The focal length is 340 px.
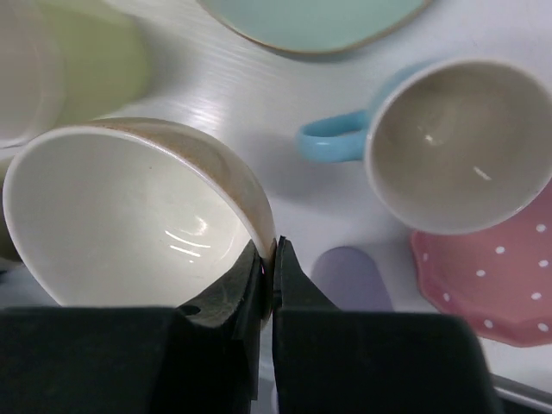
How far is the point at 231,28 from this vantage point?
22.0cm

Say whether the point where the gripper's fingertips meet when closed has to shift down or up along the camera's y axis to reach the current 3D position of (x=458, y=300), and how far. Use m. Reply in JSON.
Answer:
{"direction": "down", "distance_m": 0.063}

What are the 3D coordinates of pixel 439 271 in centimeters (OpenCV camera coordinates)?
(13.0, 5.5, 28.0)

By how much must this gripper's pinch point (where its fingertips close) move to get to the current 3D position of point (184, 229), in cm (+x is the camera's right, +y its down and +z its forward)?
(-4.7, -0.5, 3.2)

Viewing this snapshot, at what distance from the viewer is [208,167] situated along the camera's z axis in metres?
0.111

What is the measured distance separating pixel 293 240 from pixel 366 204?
0.071 metres

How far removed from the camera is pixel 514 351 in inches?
12.21

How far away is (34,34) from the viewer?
0.150 meters

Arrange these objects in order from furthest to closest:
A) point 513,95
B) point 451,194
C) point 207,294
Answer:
1. point 451,194
2. point 513,95
3. point 207,294

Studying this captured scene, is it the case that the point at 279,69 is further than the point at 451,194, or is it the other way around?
the point at 279,69

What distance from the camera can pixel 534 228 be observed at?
255 mm

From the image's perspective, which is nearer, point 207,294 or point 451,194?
point 207,294

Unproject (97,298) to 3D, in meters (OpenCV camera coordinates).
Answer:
(-0.091, 0.046, 0.165)

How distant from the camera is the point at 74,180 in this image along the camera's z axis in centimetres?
14.7

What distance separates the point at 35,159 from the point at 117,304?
0.081 meters

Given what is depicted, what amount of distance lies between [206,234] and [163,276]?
0.032 meters

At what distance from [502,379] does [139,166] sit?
0.374 metres

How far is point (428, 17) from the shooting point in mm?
220

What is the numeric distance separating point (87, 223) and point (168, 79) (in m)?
0.145

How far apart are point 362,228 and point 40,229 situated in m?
0.223

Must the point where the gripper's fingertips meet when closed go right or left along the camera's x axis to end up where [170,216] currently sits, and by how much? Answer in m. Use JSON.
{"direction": "left", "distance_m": 0.053}

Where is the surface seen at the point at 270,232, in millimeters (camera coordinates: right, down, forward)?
(-5, 10, 130)

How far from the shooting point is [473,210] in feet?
0.557

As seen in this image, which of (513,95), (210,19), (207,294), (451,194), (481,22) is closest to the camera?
(207,294)

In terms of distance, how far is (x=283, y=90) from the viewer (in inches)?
9.93

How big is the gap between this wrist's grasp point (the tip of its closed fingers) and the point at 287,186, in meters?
0.137

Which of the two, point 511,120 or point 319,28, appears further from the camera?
point 319,28
